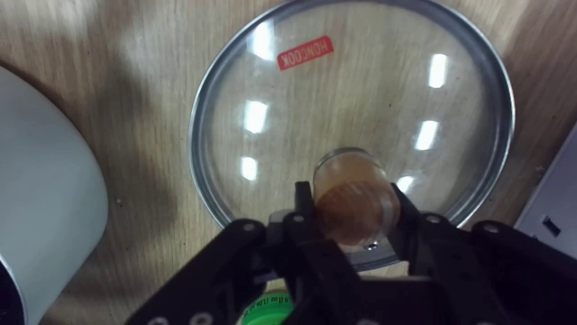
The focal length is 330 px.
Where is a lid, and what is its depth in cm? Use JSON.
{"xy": [373, 76], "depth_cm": 17.2}
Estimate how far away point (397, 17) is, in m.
0.158
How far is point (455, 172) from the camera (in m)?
0.191
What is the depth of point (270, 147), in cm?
19.5
